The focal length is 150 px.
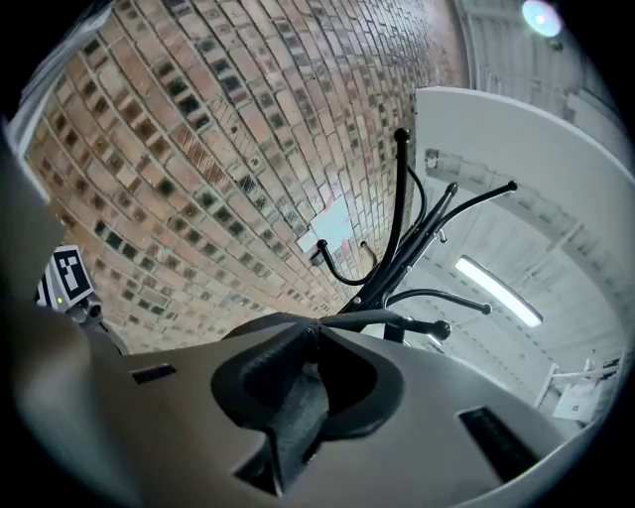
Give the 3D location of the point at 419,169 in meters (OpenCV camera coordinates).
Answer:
(0.853, -0.673, 0.975)

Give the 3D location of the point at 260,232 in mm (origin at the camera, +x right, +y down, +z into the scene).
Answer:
(-201, -73, 541)

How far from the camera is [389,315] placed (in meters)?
0.17

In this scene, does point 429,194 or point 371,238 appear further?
point 429,194

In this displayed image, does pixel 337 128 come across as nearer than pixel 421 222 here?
No

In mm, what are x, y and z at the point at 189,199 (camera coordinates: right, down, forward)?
(-359, -150, 343)

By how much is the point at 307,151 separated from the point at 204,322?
0.87m

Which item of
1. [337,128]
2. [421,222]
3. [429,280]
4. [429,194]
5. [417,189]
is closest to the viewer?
[421,222]

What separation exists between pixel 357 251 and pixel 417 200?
0.87m

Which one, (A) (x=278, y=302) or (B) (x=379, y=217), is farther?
(B) (x=379, y=217)

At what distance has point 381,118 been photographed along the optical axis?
0.54m

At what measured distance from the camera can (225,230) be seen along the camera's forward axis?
460 millimetres

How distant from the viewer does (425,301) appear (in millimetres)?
2756

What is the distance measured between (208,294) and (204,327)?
24.0cm

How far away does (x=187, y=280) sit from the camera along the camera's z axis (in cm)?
45.0

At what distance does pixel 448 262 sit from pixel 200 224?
264.1 centimetres

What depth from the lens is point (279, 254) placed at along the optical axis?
646 mm

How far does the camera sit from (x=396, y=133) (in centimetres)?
14.5

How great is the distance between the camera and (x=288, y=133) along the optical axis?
40.2cm

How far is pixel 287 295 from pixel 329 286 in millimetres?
353

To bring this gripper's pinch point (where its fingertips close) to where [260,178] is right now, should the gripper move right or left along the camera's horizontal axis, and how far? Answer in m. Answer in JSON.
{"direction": "left", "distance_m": 0.165}

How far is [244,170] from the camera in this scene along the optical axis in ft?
1.30

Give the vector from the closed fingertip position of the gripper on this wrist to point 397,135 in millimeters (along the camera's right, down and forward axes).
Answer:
(112, -200, 39)

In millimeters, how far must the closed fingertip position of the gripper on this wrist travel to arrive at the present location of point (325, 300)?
1106

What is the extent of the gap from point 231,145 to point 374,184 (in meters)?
0.72

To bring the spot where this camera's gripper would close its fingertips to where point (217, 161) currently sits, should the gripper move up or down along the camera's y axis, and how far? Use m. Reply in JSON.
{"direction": "up", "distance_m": 0.308}

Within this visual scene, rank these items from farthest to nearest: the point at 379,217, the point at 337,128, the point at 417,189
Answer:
the point at 417,189 > the point at 379,217 > the point at 337,128
